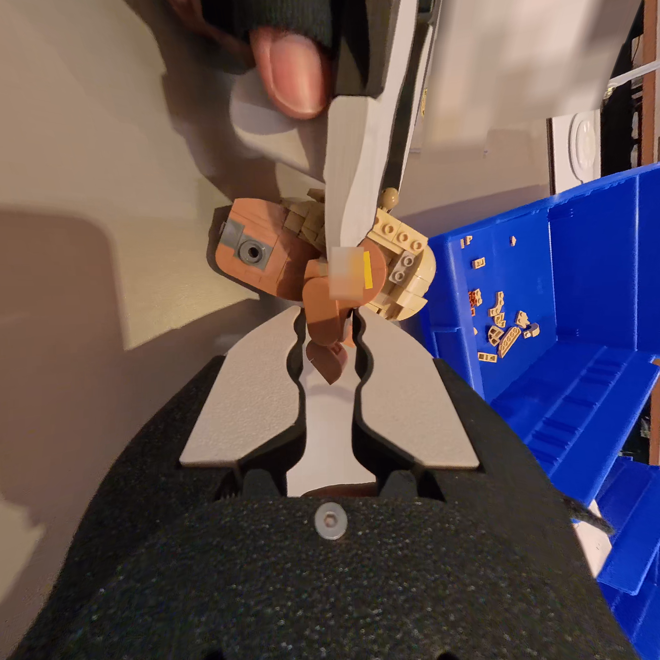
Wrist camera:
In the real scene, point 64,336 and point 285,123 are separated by 12.7 cm, point to point.
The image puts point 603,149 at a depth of 129.6 cm.
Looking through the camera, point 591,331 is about 35.9 cm away.
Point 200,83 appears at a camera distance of 14.0 cm.
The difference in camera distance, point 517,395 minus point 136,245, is 17.7 cm.
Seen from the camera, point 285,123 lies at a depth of 9.9 cm.
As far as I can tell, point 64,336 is 12.0 cm from the camera.
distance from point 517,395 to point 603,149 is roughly 172.1 cm
